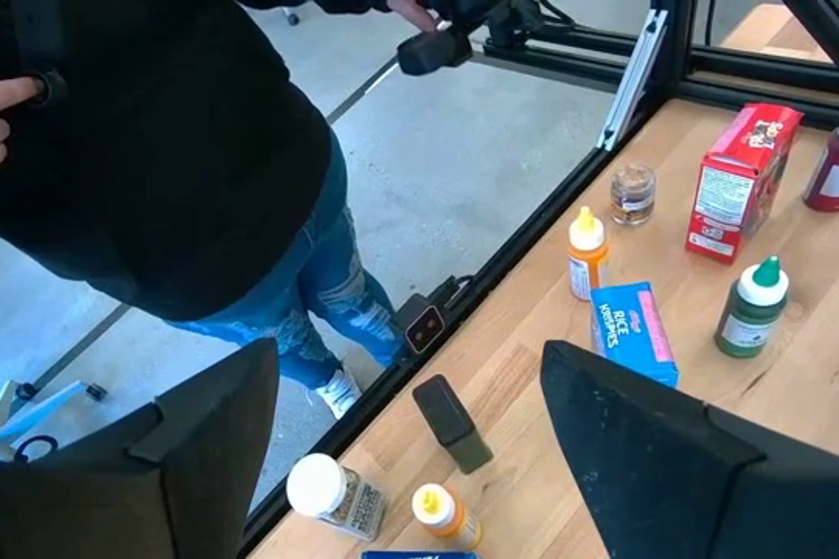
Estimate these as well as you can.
The way the red box at [745, 162] must go, vertically in the frame, to land at the bottle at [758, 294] is down.
As seen in the photo, from the gripper the bottle is off to the right.
In image terms, to be aligned with the gripper, the red box at [745, 162] must travel to the left.
